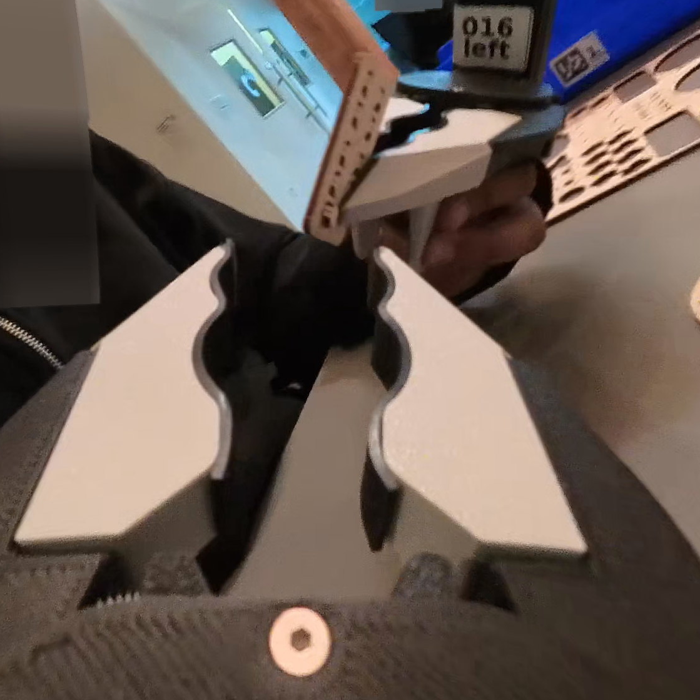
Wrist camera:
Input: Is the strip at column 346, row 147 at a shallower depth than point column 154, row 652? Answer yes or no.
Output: no
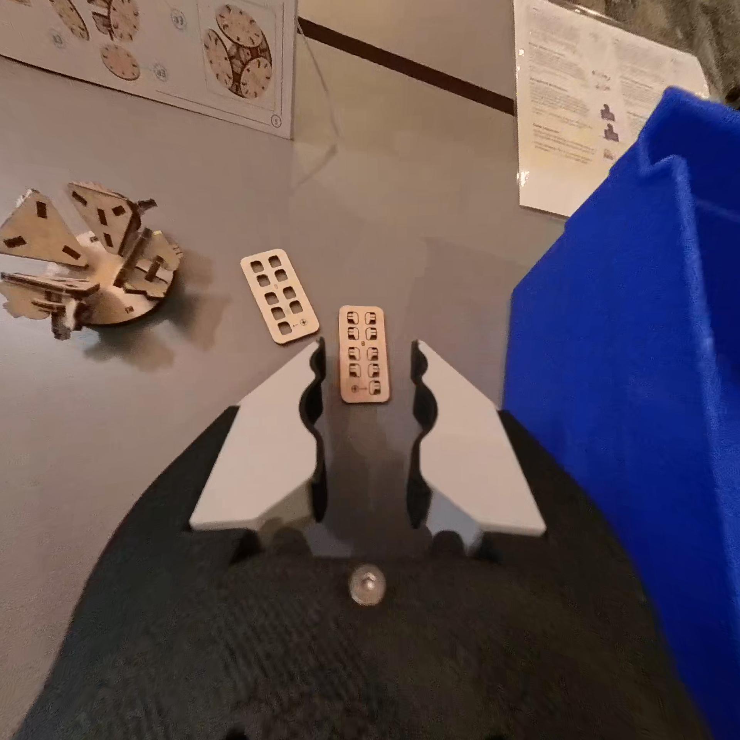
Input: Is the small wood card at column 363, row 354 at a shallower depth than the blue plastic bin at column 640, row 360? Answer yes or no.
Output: no
